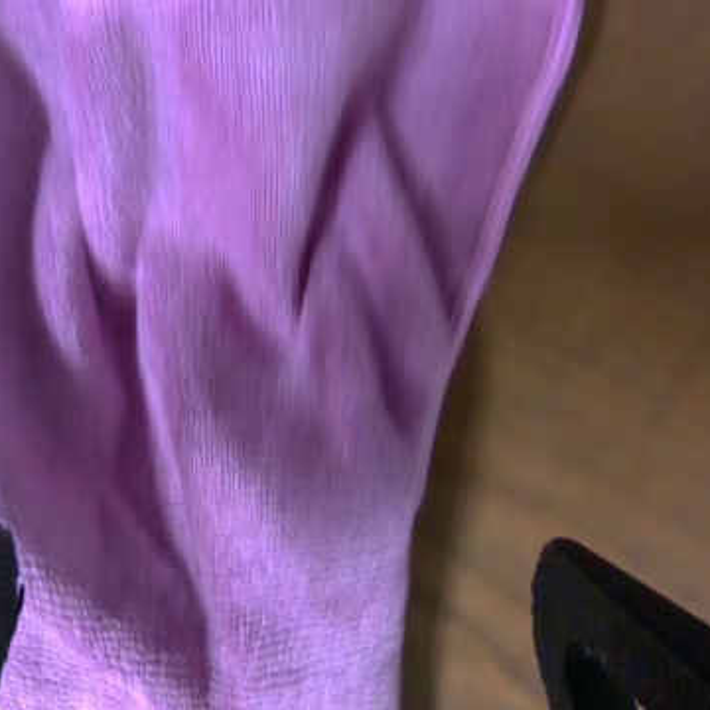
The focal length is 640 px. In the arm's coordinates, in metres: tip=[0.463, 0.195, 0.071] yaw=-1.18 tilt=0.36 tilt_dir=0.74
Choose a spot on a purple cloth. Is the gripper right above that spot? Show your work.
Purple cloth: at (87, 233)
Going straight down, the gripper lands at: (305, 472)
Gap right in the picture: about -0.058 m
Gap up in the picture: about 0.059 m
Picture right, in the arm's axes = (cos(yaw), sin(yaw)) = (cos(-1.18), sin(-1.18)) = (0.381, -0.925)
Picture up, in the arm's axes = (-sin(yaw), cos(yaw)) = (0.925, 0.381)
Move = gap right * picture right + gap up * picture up = -0.058 * (0.381, -0.925) + 0.059 * (0.925, 0.381) = (0.032, 0.076) m
New position = tip + move = (0.463, 0.195) + (0.032, 0.076) = (0.495, 0.271) m
Distance to move = sqrt(0.032^2 + 0.076^2) = 0.082 m
Lined up (within 0.02 m)? 0.082 >= 0.02, so no
